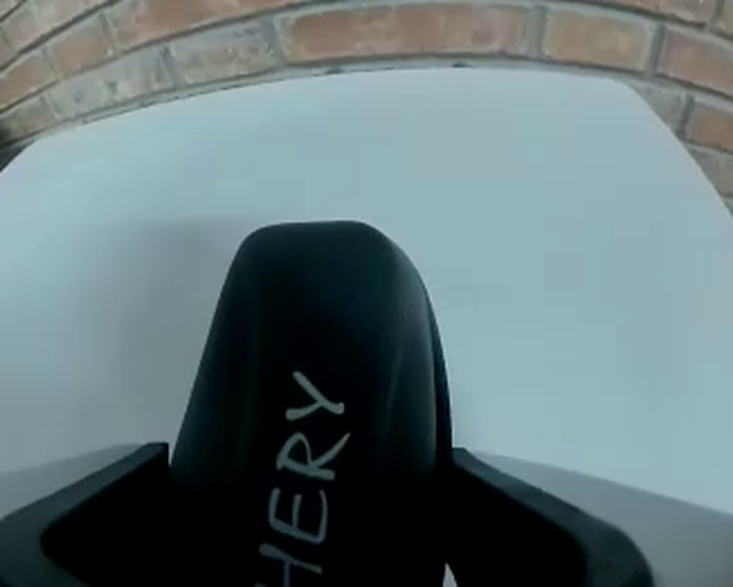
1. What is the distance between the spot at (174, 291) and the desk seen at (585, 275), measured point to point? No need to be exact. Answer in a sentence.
The spot at (174, 291) and the desk seen at (585, 275) sit about 222 millimeters from each other.
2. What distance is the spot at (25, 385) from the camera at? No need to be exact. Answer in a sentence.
In camera coordinates, the spot at (25, 385) has a depth of 143 millimeters.
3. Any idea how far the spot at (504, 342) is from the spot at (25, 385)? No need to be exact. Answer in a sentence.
A string stretched from the spot at (504, 342) to the spot at (25, 385) would measure 271 millimeters.
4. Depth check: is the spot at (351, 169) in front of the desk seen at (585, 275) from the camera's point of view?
No.
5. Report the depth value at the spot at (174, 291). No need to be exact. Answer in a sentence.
The z-distance from the camera to the spot at (174, 291) is 178 millimeters.
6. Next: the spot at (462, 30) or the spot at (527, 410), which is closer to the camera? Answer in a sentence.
Weighing the spot at (462, 30) against the spot at (527, 410) for camera distance, the nearer is the spot at (527, 410).
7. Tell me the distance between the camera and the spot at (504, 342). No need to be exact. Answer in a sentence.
The spot at (504, 342) is at a depth of 149 millimeters.
